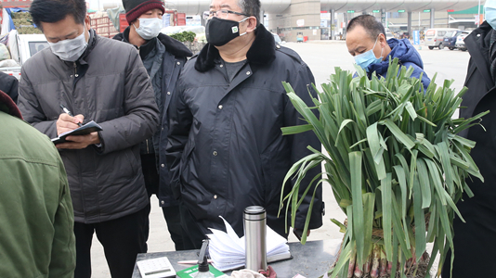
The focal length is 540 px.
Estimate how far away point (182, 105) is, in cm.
195.4
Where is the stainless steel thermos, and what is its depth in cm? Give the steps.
Pixel: (254, 238)
Endpoints: (254, 206), (256, 270)
Apparent size = sqrt((256 - 254)^2 + (270 - 206)^2) = 64 px
Actual size ≈ 17.5 cm
Distance from the camera = focal length * actual size / apparent size = 540 * 17.5 / 64 = 147.7 cm
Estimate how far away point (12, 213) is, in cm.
106.6
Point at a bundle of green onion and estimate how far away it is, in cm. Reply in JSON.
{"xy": [385, 168], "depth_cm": 131.5}
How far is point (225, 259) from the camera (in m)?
1.53
